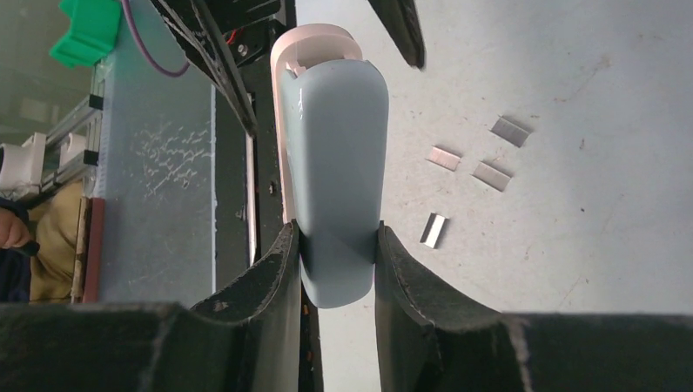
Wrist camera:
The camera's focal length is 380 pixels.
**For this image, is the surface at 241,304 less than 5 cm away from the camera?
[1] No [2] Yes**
1

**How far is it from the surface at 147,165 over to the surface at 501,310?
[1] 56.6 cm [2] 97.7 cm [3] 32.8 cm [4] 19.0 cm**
1

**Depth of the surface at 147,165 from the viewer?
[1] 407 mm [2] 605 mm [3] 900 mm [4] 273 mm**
2

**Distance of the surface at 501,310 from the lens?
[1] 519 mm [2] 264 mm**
2

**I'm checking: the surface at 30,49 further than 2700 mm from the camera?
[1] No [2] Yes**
1

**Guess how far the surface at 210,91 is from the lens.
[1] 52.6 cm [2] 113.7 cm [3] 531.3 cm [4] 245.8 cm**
1

